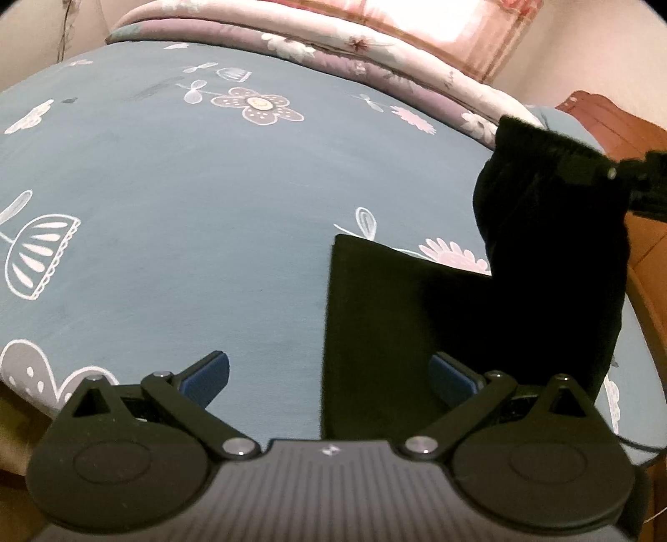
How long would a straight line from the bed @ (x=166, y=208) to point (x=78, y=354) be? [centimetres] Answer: about 17.3 centimetres
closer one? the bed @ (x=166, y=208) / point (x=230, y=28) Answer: the bed @ (x=166, y=208)
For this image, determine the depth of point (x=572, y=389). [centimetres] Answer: about 6.9 centimetres
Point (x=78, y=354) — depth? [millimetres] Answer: about 166 millimetres
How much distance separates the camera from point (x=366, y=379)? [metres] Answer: about 0.236 metres
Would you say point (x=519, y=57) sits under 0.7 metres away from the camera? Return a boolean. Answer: false
